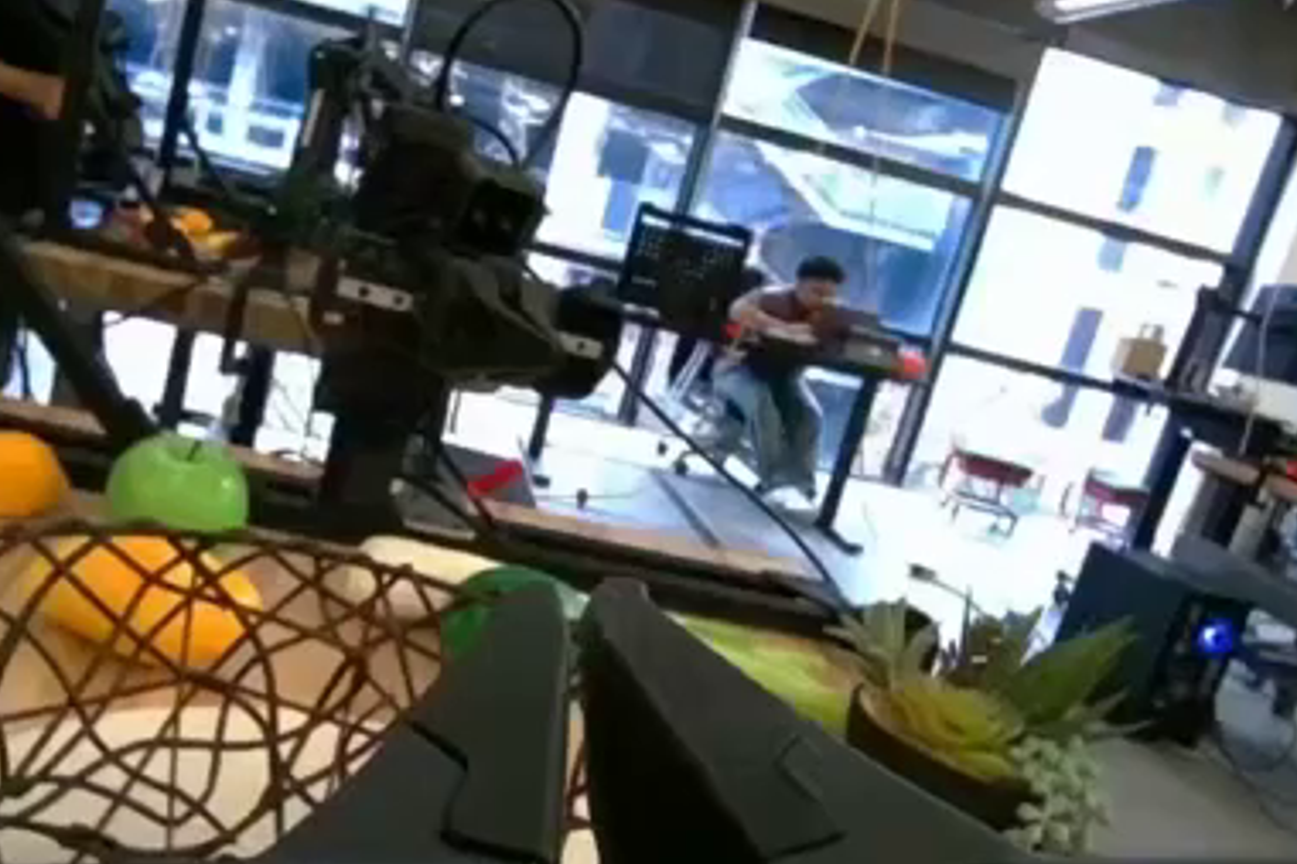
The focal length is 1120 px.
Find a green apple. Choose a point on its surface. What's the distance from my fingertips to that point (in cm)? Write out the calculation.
Where the fingertips would meet: pixel (597, 651), depth ≈ 10.9 cm
Green apple: pixel (179, 476), depth ≈ 61.6 cm
Forward = object depth − fingertip depth = 61.6 − 10.9 = 50.7 cm
Right of the fingertips ≈ -18.2 cm
Down from the fingertips ≈ -1.1 cm
Straight-line distance = √(forward² + right² + down²) = √(50.7² + (-18.2)² + (-1.1)²) = 53.9 cm
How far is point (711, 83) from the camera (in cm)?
438.6
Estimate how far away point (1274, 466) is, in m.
3.304
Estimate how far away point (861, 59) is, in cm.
443.8
